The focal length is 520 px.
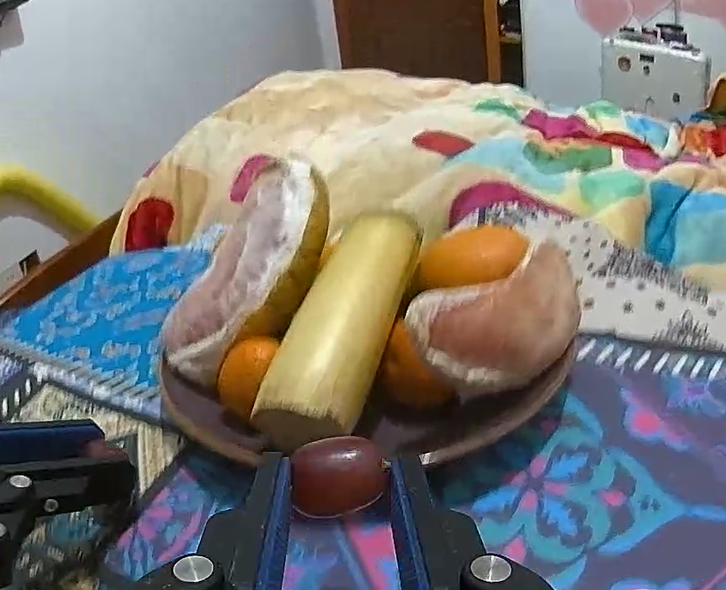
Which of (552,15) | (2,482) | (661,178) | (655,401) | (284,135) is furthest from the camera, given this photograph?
(552,15)

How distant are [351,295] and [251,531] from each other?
0.382 feet

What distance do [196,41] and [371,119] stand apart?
132.8 cm

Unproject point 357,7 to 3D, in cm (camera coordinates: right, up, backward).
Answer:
(-1.2, 153.1, -247.4)

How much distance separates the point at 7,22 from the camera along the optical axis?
3.269 ft

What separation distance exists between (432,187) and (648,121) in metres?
0.691

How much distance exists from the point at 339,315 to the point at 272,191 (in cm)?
8.0

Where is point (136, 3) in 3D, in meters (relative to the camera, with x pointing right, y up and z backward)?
(-0.725, 0.987, -1.416)

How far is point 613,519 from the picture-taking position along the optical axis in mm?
155

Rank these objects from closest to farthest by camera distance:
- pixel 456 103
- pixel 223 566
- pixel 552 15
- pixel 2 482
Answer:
pixel 223 566 < pixel 2 482 < pixel 456 103 < pixel 552 15

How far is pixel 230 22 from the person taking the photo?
6.211ft

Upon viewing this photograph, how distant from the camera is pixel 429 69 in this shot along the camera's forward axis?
8.190 ft

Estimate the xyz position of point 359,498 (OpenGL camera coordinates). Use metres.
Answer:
(0.000, -0.047, -0.115)

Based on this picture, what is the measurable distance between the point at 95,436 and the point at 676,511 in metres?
0.225

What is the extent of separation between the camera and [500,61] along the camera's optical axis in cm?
183.8

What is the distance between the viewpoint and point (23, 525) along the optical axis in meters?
0.113

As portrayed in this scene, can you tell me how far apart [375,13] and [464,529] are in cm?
281.7

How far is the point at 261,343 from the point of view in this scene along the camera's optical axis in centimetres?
20.2

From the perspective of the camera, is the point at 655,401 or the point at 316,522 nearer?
the point at 316,522

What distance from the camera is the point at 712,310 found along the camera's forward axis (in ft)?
0.799

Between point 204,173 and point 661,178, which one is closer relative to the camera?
point 661,178

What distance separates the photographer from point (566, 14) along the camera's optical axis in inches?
65.17

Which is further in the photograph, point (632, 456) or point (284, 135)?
point (284, 135)
